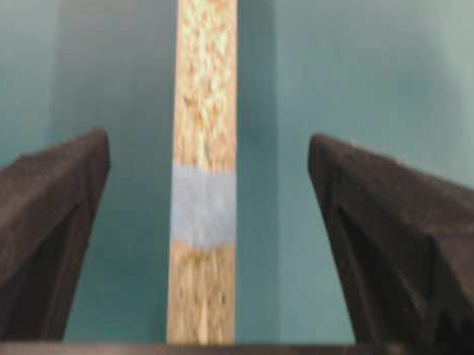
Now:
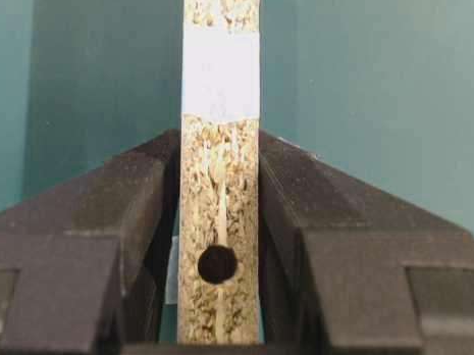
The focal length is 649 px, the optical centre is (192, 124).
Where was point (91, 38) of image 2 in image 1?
hidden
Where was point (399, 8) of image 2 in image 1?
[365, 138]
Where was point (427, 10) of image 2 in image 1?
[390, 139]
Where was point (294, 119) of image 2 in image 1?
[276, 238]
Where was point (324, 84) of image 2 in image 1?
[302, 206]
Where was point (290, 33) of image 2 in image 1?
[270, 161]
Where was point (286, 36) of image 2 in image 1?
[268, 164]
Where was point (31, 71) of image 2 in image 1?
hidden
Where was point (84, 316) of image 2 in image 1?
on the gripper
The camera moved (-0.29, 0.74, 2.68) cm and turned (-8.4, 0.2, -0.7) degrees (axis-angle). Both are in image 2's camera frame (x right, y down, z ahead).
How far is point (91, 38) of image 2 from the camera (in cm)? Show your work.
In image 1: hidden, so can't triangulate
Depth by eye ≈ 18.4 cm
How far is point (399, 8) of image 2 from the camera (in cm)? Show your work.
In image 1: (365, 138)
Lens distortion: small
Corrected for the turn = (365, 138) rotated by (8.4, -0.2, 0.7) degrees = (364, 45)
Shift in y = 45 − 8 = 37 px
Pixels from centre = 45 − 124 = -79 px
Depth = (focal length × move down − pixels from centre × move ahead) / shift = (649 × 0.74 − (-79) × 2.68) / 37 = (480.26 − (-211.72)) / 37 = 691.98 / 37 = 18.7 cm
